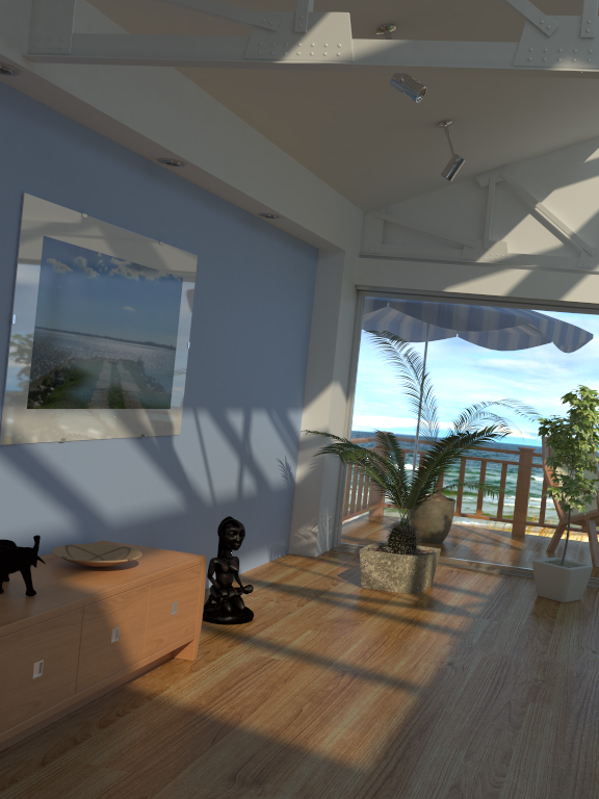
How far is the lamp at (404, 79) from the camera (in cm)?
417.6
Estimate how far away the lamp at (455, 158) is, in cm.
554.7
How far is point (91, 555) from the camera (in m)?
3.595
